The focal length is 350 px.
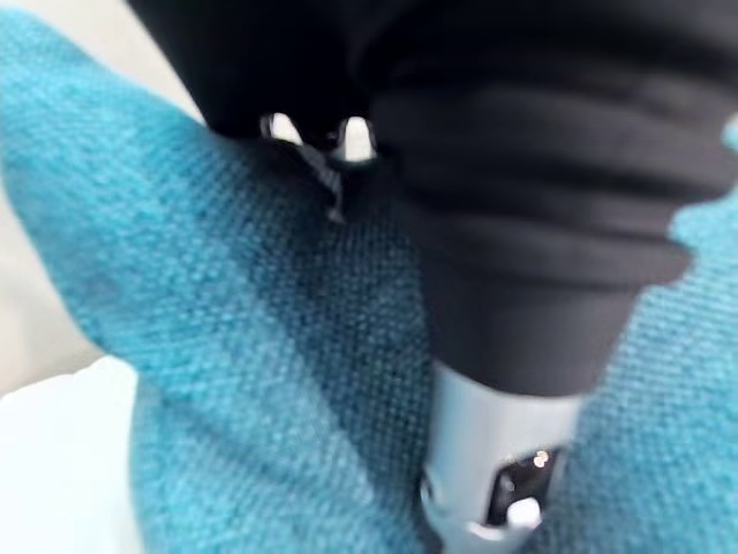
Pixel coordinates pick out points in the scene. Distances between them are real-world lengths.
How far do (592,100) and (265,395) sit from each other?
0.266 feet

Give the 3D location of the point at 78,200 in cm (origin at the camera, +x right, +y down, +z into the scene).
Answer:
(-6.9, -2.0, 8.0)

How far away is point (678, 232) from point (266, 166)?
10.3 centimetres

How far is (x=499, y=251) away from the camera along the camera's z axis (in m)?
0.052

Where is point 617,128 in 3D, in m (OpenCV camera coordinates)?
(0.030, -0.020, 0.044)

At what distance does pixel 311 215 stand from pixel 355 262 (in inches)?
0.63

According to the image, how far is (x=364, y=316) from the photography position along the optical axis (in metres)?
0.085

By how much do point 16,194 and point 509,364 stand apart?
0.384 ft

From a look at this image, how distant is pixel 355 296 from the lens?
8.6cm

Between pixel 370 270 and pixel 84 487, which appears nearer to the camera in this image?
pixel 370 270

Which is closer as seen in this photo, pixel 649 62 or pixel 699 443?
pixel 649 62

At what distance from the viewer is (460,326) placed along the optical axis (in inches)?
2.46

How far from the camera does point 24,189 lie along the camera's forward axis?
0.268ft

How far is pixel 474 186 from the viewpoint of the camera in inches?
2.00

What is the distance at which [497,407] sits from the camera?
2.56 inches

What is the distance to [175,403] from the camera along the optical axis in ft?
0.268

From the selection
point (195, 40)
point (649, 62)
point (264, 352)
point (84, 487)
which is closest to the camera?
point (649, 62)

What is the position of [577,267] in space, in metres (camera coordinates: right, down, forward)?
(0.029, -0.003, 0.051)

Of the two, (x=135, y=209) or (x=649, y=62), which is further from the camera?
(x=135, y=209)

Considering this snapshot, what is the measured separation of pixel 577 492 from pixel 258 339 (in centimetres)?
8.0

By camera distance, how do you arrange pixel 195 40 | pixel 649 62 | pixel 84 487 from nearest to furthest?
pixel 649 62, pixel 195 40, pixel 84 487

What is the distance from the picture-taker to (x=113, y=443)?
13.8 cm
